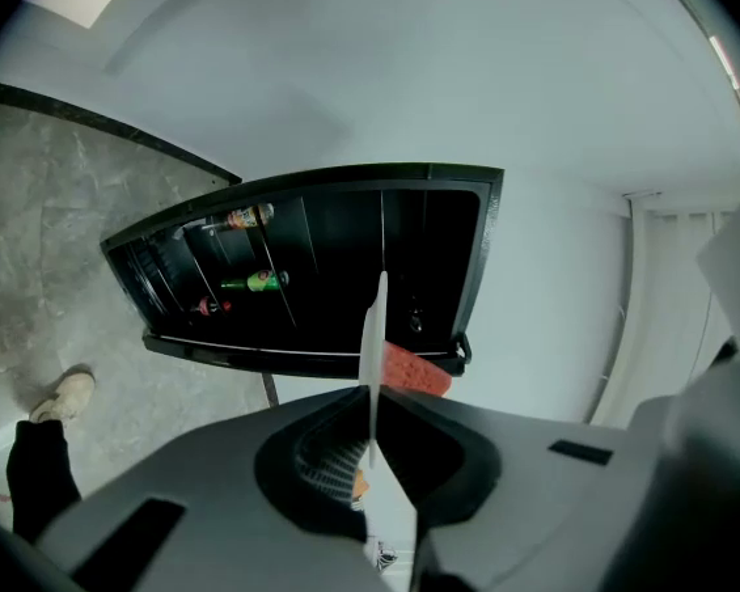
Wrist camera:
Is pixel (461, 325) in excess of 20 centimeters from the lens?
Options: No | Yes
Yes
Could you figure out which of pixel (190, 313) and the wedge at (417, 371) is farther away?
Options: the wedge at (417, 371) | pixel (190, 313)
pixel (190, 313)
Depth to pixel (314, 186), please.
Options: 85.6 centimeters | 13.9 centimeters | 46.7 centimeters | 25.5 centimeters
25.5 centimeters
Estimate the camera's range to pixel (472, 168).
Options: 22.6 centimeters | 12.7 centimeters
22.6 centimeters
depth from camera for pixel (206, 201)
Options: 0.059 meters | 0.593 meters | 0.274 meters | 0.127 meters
0.274 meters
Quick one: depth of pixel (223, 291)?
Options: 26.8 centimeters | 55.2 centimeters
55.2 centimeters
